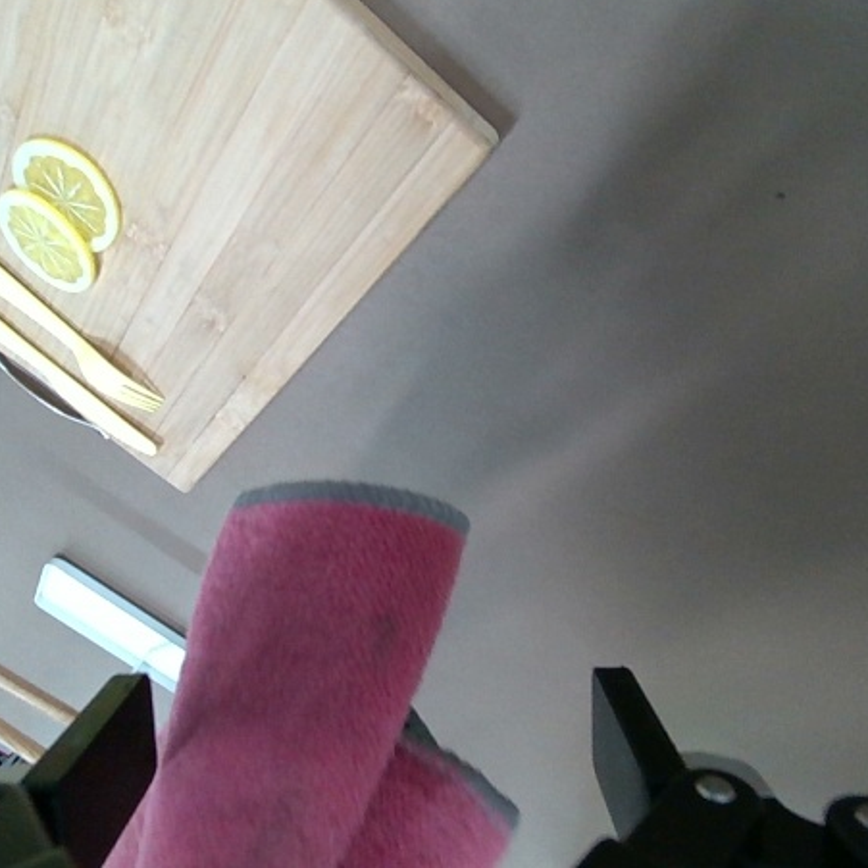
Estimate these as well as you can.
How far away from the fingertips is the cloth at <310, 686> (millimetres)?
Roughly 15 millimetres.
